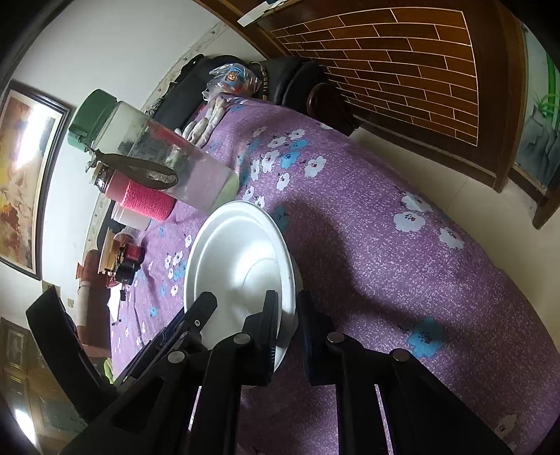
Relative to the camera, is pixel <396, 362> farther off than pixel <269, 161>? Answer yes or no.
no
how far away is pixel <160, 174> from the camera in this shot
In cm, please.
~18.0 cm
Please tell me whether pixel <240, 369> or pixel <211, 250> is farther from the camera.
pixel <211, 250>
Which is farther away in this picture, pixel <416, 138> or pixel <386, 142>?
pixel <386, 142>
